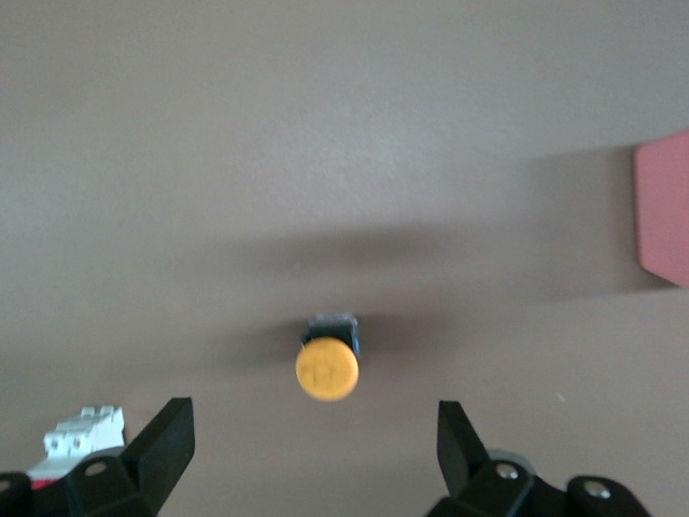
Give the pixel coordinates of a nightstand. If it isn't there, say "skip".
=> skip
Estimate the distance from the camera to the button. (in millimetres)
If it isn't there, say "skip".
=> 261 mm
